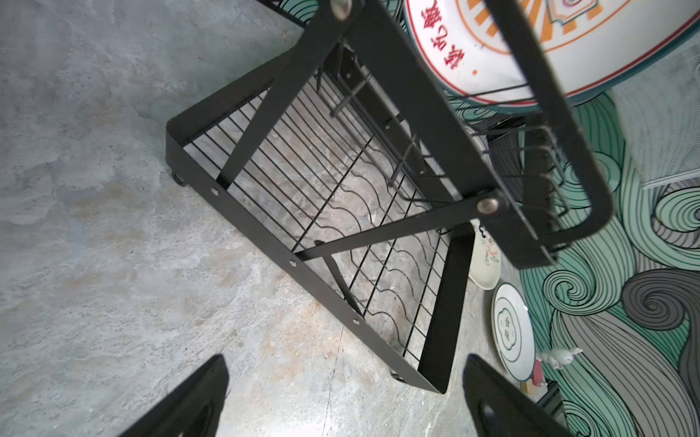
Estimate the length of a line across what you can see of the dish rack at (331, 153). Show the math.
Real span ≈ 15.2 cm
Edge pixels: (296, 44), (530, 267)
Span in the image = √((530 − 296)² + (267 − 44)²) = 323 px
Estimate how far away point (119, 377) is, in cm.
19.8
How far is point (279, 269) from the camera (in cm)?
29.6
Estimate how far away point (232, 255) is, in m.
0.269
